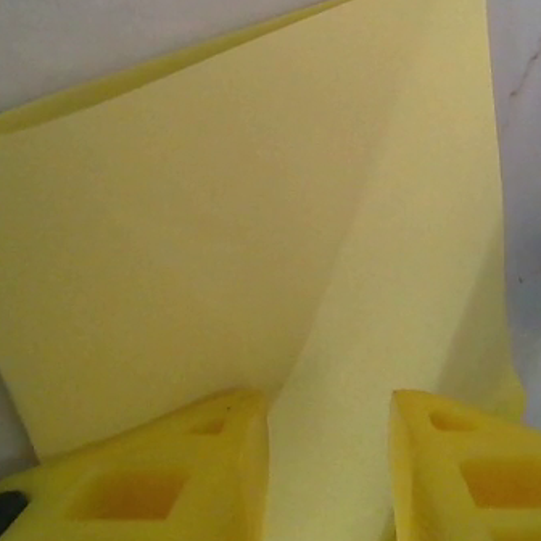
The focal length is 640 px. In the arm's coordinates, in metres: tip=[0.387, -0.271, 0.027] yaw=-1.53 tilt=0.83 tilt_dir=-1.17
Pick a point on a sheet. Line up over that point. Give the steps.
Sheet: at (218, 205)
Going straight down, the gripper lands at: (288, 403)
Gap right in the image ≈ -0.012 m
Gap up in the image ≈ 0.034 m
Image right, in the arm's axes = (cos(yaw), sin(yaw)) = (cos(-1.53), sin(-1.53)) = (0.041, -0.999)
Image up, in the arm's axes = (-sin(yaw), cos(yaw)) = (0.999, 0.041)
Move = gap right · image right + gap up · image up = -0.012 · (0.041, -0.999) + 0.034 · (0.999, 0.041) = (0.033, 0.013) m
Goal = tip + move = (0.387, -0.271) + (0.033, 0.013) = (0.420, -0.258) m
Length of the move = √(0.033² + 0.013²) = 0.035 m
Lined up already (within 0.02 m)? 0.035 ≥ 0.02, so no
